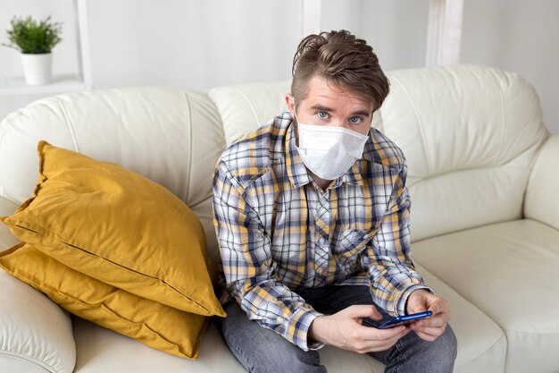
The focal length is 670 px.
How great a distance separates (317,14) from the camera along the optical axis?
2.35 m

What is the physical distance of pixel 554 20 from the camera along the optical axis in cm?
319

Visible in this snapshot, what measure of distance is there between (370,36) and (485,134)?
0.85 m

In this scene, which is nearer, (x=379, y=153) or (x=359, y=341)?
(x=359, y=341)

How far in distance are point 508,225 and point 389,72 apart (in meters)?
0.64

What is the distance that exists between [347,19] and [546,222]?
3.78 feet

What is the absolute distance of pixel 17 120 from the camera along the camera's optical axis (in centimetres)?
166

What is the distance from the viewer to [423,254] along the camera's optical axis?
1.99m

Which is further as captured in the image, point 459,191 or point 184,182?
point 459,191

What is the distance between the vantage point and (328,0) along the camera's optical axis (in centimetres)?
268

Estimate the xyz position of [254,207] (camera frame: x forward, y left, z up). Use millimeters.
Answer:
(1439, 53, -44)

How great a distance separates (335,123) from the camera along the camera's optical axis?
136 centimetres

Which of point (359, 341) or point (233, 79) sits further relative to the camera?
point (233, 79)

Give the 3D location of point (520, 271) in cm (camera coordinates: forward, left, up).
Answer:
(186, -67, -24)

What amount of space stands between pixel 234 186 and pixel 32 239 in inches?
16.4

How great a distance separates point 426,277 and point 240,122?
2.19 feet

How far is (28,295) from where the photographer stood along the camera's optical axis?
4.33 feet

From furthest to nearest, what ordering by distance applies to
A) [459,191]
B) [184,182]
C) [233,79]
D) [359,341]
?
[233,79]
[459,191]
[184,182]
[359,341]

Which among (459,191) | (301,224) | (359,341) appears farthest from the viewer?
(459,191)

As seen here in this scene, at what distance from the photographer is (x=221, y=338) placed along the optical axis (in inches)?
59.0

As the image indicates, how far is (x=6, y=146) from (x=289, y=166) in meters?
0.70

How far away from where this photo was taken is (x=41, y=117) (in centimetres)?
166

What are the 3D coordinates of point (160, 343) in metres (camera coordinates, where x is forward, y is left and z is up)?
(1.38, 0.25, -0.32)
